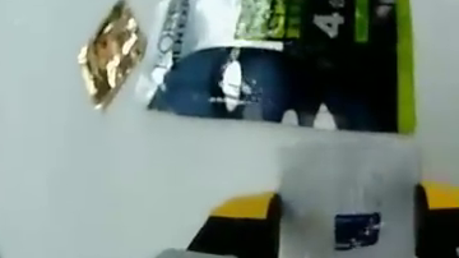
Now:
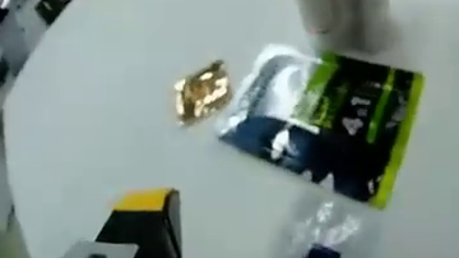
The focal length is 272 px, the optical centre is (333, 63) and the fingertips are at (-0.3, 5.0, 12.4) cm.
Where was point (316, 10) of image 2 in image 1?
out of view
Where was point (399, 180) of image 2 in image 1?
[421, 88]
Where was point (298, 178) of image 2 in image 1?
[279, 126]
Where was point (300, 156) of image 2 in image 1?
[268, 93]
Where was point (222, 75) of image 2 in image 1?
[128, 17]
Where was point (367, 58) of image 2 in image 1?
out of view
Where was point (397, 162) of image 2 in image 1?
[408, 64]
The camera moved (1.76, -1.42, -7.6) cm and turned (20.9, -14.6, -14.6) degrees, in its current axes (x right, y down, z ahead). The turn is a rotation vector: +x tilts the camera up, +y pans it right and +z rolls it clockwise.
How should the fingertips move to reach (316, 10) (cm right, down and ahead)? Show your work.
Same point in image 1: out of view, so can't triangulate
Estimated depth ≈ 21.8 cm
Right of the camera = (x - centre x) * depth / focal length = (316 - 333) * 21.8 / 272 = -1.4 cm
Down from the camera = (y - centre y) * depth / focal length = (10 - 63) * 21.8 / 272 = -4.2 cm
Offset = (right, down, depth) - fingertips = (-1.4, -4.2, 21.8) - (-0.3, 5.0, 12.4) = (-1.1, -9.2, 9.4) cm
Between the fingers? no
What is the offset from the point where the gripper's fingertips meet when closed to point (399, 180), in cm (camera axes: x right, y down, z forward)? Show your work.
Same point in image 1: (421, 88)
Lens distortion: large, but it mostly cancels out here
Corrected for the turn = (421, 88) rotated by (-20.9, 14.6, 14.6) degrees = (498, 247)
Disparity in x = 498 - 399 = 99 px
Pixels from centre = 498 - 333 = 165 px
Depth = (focal length * move right - pixels from centre * move ahead) / disparity = (272 * 1.76 - 165 * (-7.6)) / 99 = (478.72 - (-1254)) / 99 = 1732.72 / 99 = 17.5 cm
Right of the camera ≈ 4.6 cm
Down from the camera ≈ 8.3 cm
Offset = (right, down, depth) - fingertips = (4.6, 8.3, 17.5) - (-0.3, 5.0, 12.4) = (4.9, 3.3, 5.1) cm
Between the fingers? no
